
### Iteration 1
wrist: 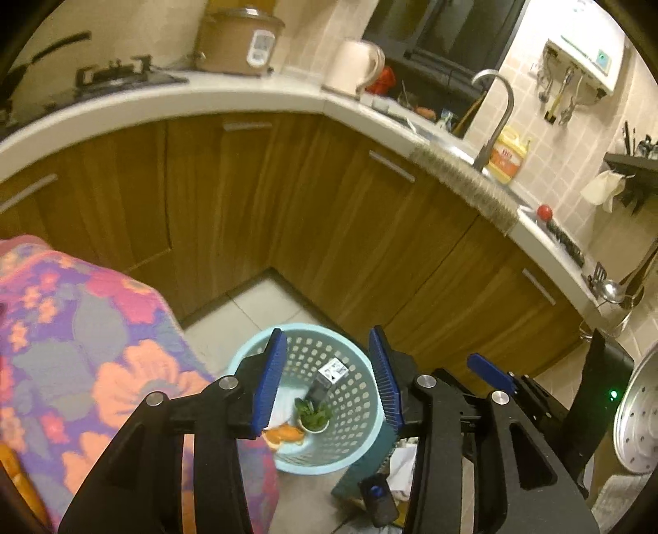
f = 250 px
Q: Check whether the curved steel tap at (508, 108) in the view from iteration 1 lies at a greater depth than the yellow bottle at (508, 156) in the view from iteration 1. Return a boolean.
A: False

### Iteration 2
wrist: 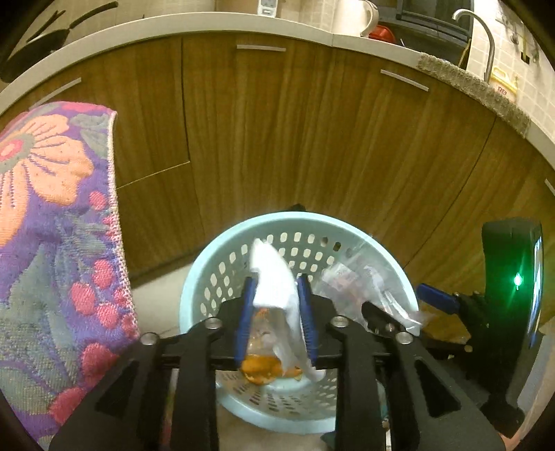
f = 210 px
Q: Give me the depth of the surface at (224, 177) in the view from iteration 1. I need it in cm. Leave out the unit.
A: 55.7
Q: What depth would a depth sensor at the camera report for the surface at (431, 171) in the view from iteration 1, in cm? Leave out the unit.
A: 53.0
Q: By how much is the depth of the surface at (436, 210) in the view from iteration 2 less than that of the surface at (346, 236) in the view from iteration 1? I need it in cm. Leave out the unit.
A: 34.1
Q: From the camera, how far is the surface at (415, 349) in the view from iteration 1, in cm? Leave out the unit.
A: 81.7
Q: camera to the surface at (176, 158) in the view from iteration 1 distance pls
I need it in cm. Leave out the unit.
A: 40.7
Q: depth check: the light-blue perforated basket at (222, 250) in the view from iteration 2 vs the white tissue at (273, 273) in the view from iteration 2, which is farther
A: light-blue perforated basket
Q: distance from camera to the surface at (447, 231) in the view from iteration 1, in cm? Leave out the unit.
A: 58.5
